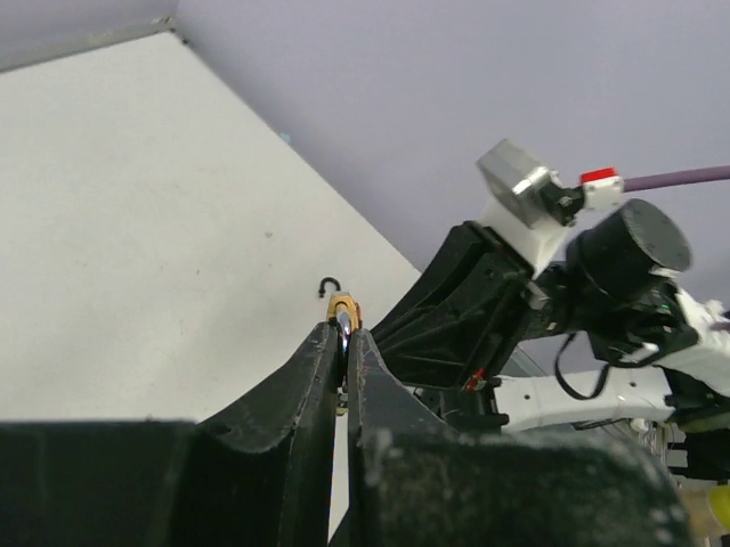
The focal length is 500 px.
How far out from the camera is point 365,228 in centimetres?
85.7

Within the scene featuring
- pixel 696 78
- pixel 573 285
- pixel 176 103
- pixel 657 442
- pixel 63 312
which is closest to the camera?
pixel 573 285

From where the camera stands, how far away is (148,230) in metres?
0.632

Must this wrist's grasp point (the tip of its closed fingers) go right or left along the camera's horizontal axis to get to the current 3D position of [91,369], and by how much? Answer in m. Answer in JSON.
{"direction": "left", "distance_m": 0.283}

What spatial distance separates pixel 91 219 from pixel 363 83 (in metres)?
0.451

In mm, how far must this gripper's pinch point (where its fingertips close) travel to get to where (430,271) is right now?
180

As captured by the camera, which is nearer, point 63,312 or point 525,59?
point 63,312

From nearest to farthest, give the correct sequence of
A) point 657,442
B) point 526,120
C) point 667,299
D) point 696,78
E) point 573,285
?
point 573,285
point 667,299
point 696,78
point 526,120
point 657,442

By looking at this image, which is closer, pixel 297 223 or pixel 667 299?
pixel 667 299

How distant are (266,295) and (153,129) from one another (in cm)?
30.1

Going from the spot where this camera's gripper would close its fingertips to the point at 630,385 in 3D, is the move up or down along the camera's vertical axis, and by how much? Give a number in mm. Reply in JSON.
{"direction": "down", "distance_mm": 108}

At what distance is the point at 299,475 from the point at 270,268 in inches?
25.64

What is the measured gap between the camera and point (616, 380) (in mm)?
560

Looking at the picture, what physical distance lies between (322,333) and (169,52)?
0.842 m

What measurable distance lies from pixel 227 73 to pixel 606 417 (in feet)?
2.648

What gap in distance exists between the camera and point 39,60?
675 millimetres

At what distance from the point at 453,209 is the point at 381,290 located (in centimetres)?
18.6

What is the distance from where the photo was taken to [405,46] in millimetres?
730

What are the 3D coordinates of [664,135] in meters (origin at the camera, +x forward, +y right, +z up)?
(0.649, 0.394, 0.182)

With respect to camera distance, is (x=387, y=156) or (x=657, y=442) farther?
(x=657, y=442)

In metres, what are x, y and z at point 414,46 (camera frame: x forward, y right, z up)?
(0.725, 0.073, 0.333)

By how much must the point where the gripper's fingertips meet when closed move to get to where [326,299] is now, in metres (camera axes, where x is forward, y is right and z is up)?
(0.583, -0.050, -0.019)

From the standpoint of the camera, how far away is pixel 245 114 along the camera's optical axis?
2.757 ft

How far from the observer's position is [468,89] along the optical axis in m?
0.724

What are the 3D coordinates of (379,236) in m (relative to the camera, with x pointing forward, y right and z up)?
(0.865, 0.025, 0.064)

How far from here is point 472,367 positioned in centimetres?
32.3

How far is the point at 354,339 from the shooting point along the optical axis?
0.424 ft
